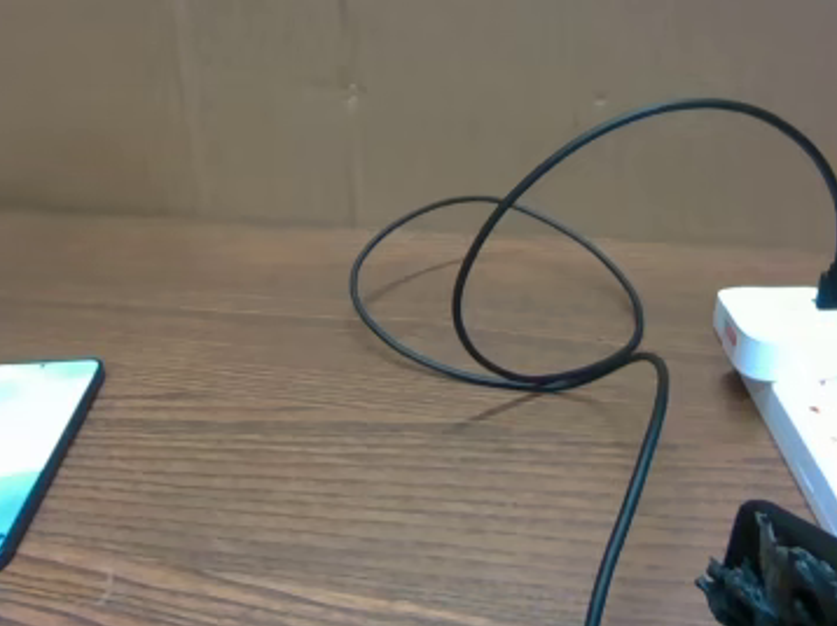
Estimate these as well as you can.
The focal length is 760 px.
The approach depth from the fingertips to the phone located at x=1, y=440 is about 24.9 cm.
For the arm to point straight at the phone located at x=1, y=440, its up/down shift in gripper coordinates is 18.1 cm down.
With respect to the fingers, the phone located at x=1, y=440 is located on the left.
